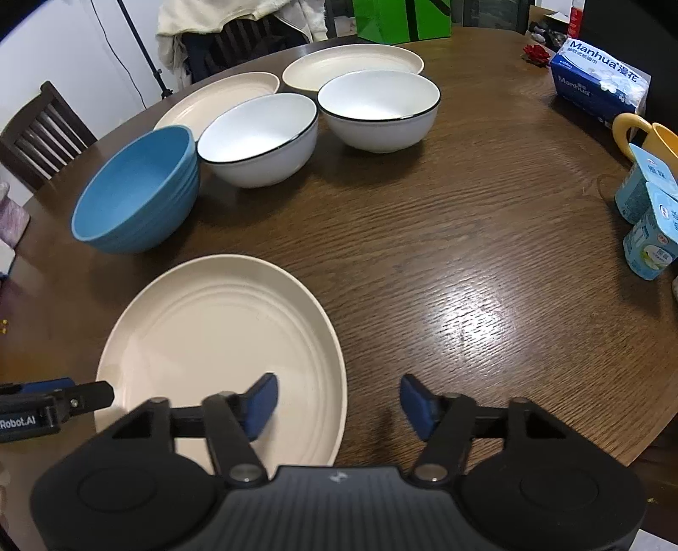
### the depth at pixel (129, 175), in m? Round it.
0.29 metres

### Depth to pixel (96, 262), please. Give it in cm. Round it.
30 centimetres

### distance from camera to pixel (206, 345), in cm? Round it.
22 centimetres

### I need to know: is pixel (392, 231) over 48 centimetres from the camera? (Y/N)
N

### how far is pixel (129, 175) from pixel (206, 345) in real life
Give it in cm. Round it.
25 centimetres

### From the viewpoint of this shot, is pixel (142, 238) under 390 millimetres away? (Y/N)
Y

